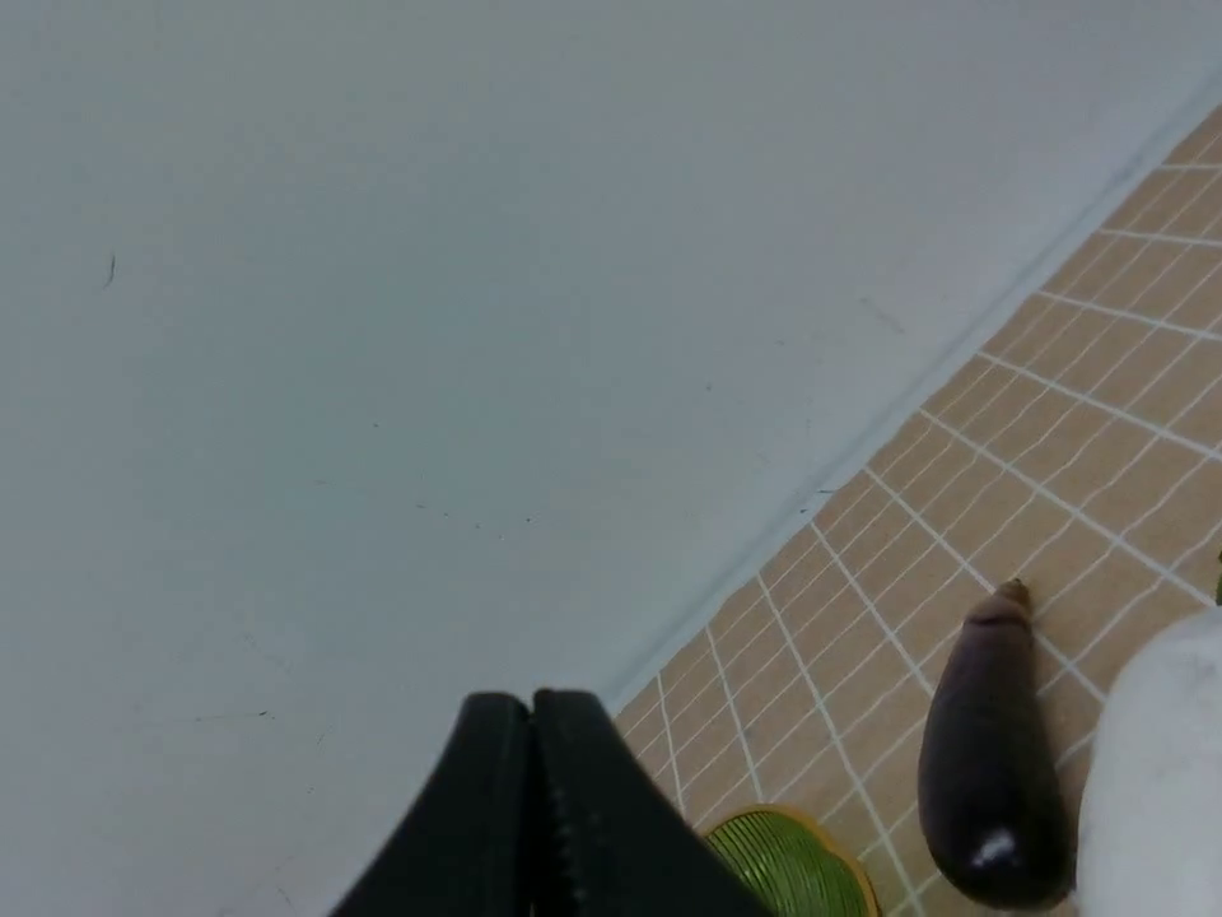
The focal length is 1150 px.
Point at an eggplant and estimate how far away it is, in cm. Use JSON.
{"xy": [992, 763], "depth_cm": 36.8}
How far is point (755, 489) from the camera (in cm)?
71.7
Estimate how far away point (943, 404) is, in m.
0.69
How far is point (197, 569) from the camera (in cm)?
67.1
